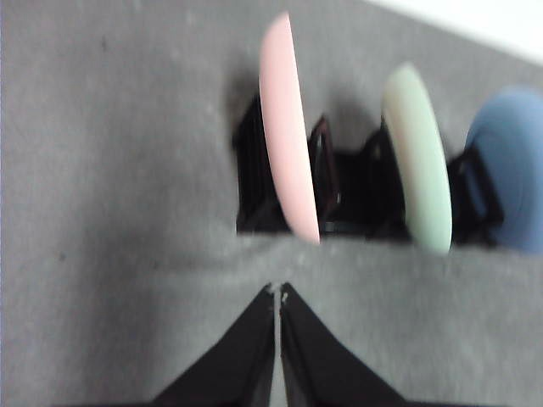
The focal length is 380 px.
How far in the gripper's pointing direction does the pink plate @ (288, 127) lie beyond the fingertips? Approximately 6.6in.
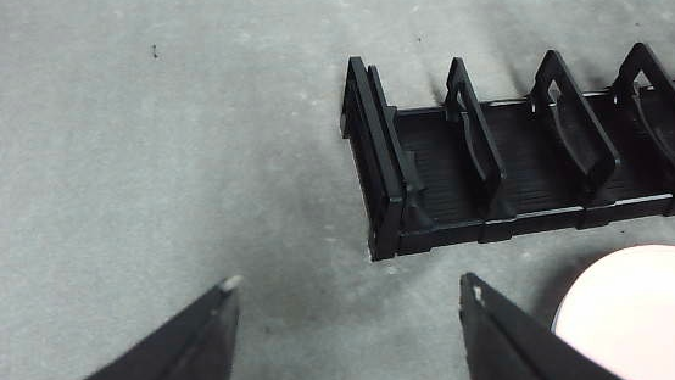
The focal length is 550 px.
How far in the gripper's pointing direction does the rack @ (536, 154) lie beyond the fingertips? Approximately 12.0in.
